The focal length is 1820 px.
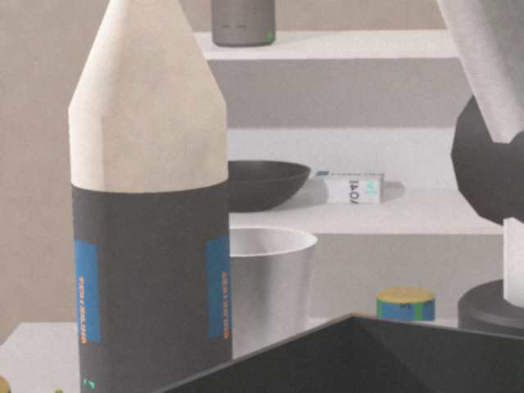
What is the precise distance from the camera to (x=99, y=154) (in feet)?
2.800

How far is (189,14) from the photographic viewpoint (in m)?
4.352

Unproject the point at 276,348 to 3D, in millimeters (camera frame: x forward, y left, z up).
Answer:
(861, -7, -72)

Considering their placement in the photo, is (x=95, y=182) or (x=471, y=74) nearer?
(x=95, y=182)

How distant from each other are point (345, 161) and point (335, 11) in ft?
7.197

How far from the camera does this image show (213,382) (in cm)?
82.1

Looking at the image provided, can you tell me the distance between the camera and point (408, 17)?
4.775 metres

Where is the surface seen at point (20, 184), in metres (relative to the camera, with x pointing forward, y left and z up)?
(4.131, 0.547, 0.027)

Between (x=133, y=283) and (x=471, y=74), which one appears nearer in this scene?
(x=133, y=283)

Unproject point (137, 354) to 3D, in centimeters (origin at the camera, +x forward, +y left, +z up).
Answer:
(86.4, 5.9, -7.5)

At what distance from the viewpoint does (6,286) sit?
414.3 centimetres

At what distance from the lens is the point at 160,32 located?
0.855 meters

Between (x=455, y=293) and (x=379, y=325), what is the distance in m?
1.588

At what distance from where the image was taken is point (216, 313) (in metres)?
0.877

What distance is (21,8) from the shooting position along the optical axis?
13.369 feet

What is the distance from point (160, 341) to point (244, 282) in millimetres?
121

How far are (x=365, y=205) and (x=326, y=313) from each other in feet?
0.752

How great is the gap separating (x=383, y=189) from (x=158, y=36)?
157.6 cm

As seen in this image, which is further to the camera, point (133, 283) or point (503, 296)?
point (503, 296)

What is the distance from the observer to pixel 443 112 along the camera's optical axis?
2440 mm

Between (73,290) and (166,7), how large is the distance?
11.251 ft
